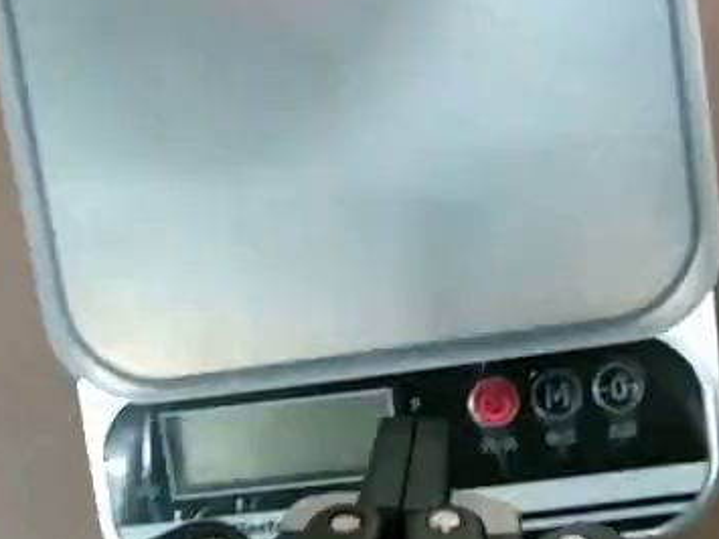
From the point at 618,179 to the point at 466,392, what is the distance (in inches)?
2.38

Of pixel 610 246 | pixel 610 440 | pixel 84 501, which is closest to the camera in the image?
pixel 610 246

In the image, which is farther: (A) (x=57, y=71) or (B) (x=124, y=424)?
(B) (x=124, y=424)

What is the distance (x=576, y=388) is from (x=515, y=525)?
37 millimetres

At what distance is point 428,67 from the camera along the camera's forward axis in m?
0.159

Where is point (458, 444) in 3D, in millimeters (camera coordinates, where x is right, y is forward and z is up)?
(23, 185, -41)

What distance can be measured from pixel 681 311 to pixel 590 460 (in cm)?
4.5

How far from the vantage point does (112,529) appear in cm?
19.8

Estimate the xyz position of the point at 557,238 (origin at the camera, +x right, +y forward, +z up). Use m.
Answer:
(0.041, 0.160, 0.007)

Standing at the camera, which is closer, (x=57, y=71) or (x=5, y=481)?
(x=57, y=71)

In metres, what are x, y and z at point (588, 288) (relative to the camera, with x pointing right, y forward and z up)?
(0.048, 0.161, -0.004)

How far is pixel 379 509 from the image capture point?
12.1cm

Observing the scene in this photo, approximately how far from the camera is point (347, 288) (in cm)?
16.7

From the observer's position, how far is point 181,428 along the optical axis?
19.2 centimetres

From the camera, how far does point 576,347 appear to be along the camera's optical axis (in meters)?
0.164

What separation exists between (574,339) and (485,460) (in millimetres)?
40

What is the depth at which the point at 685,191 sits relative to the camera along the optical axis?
155 millimetres

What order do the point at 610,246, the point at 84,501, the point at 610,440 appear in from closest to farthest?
1. the point at 610,246
2. the point at 610,440
3. the point at 84,501

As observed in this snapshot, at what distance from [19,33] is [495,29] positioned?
0.097m

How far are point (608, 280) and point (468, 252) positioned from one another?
3.0cm

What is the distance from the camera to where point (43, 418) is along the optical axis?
21.8 centimetres

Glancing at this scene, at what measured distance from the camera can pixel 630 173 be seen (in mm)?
156
